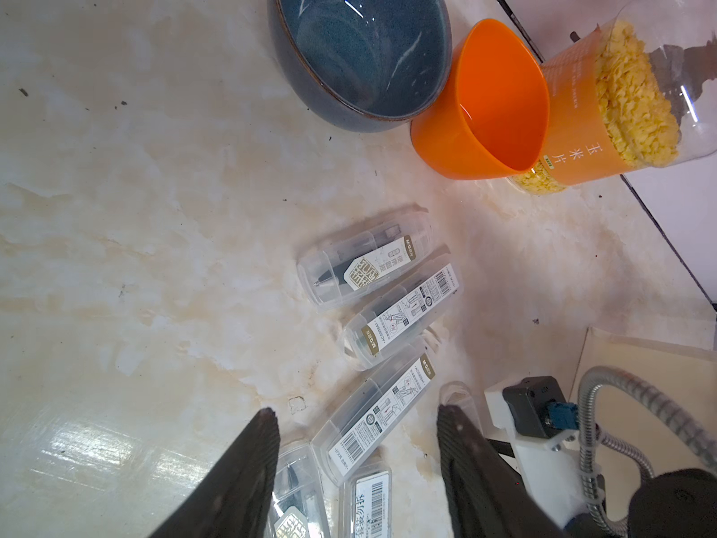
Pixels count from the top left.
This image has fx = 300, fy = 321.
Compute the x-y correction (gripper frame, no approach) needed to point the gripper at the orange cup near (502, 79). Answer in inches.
Right: 5.5 inches, up: 4.0 inches
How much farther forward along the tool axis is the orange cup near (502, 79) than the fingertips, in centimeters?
About 26.6 centimeters
